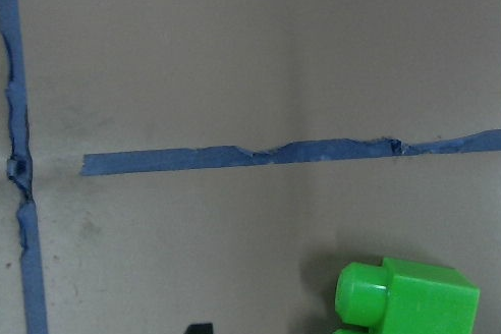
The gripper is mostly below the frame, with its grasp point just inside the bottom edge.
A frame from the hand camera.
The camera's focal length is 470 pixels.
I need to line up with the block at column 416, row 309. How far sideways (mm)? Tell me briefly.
Probably 28mm right.

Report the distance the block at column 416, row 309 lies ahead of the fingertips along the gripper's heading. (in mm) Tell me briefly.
Around 38mm to go.

